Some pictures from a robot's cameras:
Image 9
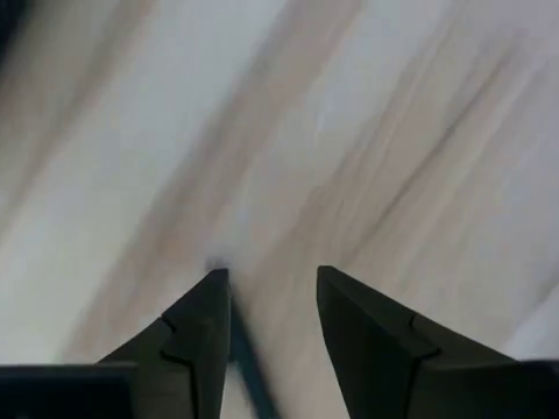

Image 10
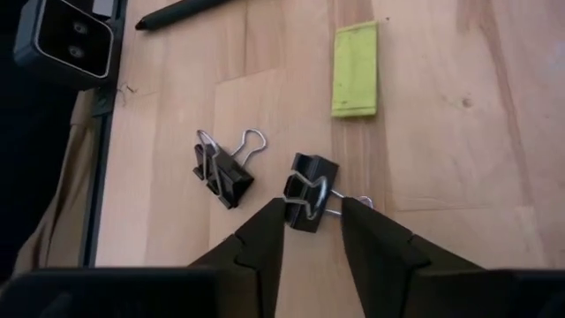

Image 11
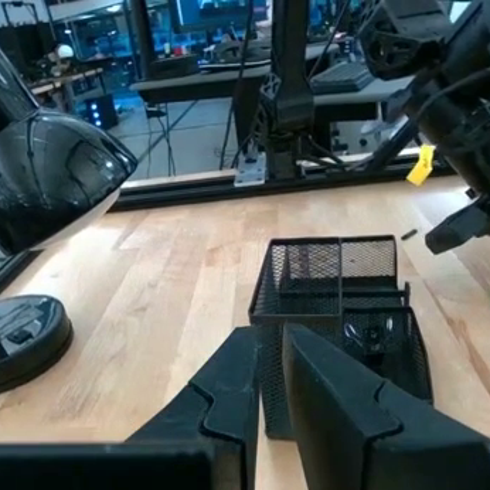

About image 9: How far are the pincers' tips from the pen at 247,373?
2.3 inches
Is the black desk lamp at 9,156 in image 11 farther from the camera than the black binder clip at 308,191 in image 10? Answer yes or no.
Yes
